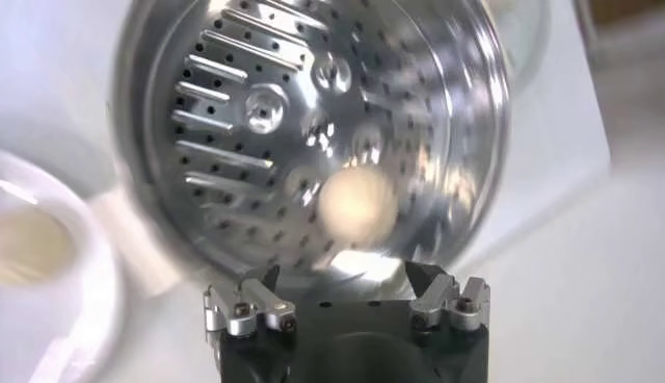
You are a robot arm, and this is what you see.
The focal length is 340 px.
Measured from the camera, the steamer at pixel <312, 125> is 31 centimeters away.
Measured from the camera, point <470, 124> is 31 centimeters away.
Measured from the camera, point <386, 364> is 12 centimeters away.
Measured from the camera, point <229, 352> is 13 centimeters away.
Measured from the camera, point <497, 86> is 29 centimeters away.
Measured from the camera, point <565, 171> is 61 centimeters away.
distance from the steamer at pixel <312, 125> to point <497, 86> is roughly 16 centimeters
